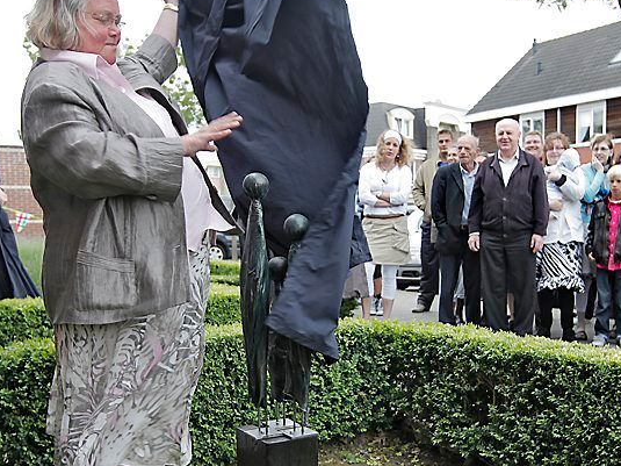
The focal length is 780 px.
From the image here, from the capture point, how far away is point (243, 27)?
2618 mm

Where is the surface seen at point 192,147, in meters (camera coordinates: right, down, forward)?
(-0.38, -0.28, 2.54)

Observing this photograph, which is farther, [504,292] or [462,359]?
[504,292]

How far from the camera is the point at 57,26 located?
2.60 m

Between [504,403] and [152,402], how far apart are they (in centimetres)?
195

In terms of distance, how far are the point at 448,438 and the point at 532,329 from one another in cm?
259

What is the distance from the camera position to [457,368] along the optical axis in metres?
4.19

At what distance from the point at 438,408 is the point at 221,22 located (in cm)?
255

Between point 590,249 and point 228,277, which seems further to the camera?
point 228,277

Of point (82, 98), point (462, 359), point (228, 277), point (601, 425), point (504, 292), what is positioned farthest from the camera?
point (228, 277)

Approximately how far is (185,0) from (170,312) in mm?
1156

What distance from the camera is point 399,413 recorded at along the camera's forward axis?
15.1 ft

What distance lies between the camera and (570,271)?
7384 mm

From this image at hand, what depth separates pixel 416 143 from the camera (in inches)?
1865

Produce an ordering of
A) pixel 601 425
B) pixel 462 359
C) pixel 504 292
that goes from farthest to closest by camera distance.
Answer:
pixel 504 292 > pixel 462 359 > pixel 601 425

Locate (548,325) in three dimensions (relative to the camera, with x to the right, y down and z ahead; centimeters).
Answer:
(233, 91, 752)

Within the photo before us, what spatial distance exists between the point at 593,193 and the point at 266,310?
5810mm

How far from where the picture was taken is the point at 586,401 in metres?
3.53

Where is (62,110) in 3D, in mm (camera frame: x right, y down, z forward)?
(-767, -376, 2434)

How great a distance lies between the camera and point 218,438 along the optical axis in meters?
4.11

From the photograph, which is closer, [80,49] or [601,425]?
[80,49]

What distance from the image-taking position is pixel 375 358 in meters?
4.66

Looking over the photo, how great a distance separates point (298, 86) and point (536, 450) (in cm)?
217
